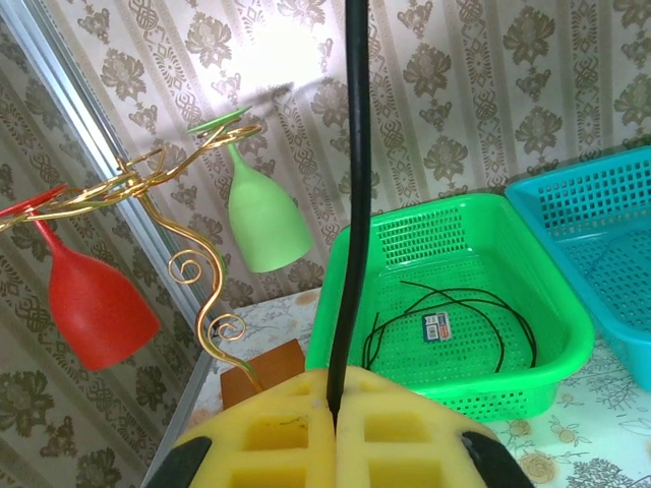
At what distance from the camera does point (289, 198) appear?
0.451 meters
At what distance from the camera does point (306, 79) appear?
0.576 meters
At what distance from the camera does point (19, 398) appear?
0.408 meters
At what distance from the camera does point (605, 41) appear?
0.538 meters
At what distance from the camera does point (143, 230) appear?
0.654 meters
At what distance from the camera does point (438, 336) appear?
0.505 meters
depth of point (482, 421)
0.383 meters
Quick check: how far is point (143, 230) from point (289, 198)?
0.333 meters
